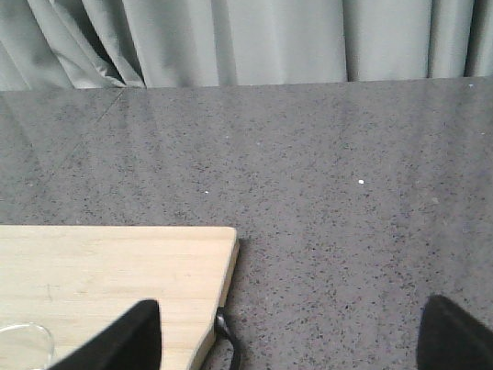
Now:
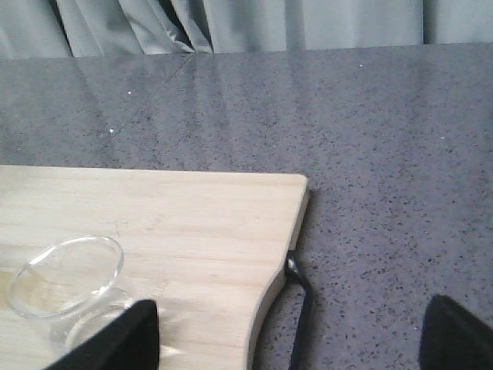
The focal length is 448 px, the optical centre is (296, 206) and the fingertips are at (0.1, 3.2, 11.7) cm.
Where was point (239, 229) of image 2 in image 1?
[170, 288]
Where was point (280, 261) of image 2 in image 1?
[210, 320]
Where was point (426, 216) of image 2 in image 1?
[345, 262]
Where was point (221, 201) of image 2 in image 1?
[153, 258]
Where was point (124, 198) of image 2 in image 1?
[55, 259]
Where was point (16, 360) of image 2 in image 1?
out of view
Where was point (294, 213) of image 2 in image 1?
[223, 269]
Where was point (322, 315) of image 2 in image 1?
[250, 369]
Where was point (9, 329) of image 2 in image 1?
out of view
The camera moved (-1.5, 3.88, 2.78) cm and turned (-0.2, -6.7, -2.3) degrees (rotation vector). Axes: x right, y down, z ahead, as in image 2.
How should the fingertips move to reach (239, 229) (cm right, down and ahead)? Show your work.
In image 1: (170, 288)
Lens distortion: small
With the camera's turn undone = (170, 288) rotated by (0.2, 6.7, 2.3) degrees = (222, 280)
Disparity in y = 280 - 229 = 51 px
Pixels from centre = 280 - 206 = 74 px
Depth = (focal length * move down - pixels from centre * move ahead) / disparity = (448 * 3.88 - 74 * 2.78) / 51 = (1738.24 - 205.72) / 51 = 1532.52 / 51 = 30.0 cm
Right of the camera = (x - centre x) * depth / focal length = (239 - 296) * 30.0 / 448 = -3.8 cm
Down from the camera = (y - centre y) * depth / focal length = (229 - 206) * 30.0 / 448 = 1.5 cm
From the fingertips = (right, down, depth) - fingertips = (-3.8, 1.5, 30.0) - (0.1, 3.2, 11.7) = (-3.9, -1.7, 18.3) cm
If I closed now, would that point be between the fingertips? no
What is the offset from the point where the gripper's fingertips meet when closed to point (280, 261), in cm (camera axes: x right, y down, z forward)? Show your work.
In image 1: (210, 320)
Lens distortion: small
With the camera's turn undone = (210, 320) rotated by (0.2, 6.7, 2.3) degrees = (259, 314)
Disparity in y = 314 - 261 = 53 px
Pixels from centre = 314 - 206 = 108 px
Depth = (focal length * move down - pixels from centre * move ahead) / disparity = (448 * 3.88 - 108 * 2.78) / 53 = (1738.24 - 300.24) / 53 = 1438 / 53 = 27.1 cm
Right of the camera = (x - centre x) * depth / focal length = (280 - 296) * 27.1 / 448 = -1.0 cm
Down from the camera = (y - centre y) * depth / focal length = (261 - 206) * 27.1 / 448 = 3.3 cm
From the fingertips = (right, down, depth) - fingertips = (-1.0, 3.3, 27.1) - (0.1, 3.2, 11.7) = (-1.1, 0.1, 15.4) cm
If I closed now, would that point be between the fingertips? no
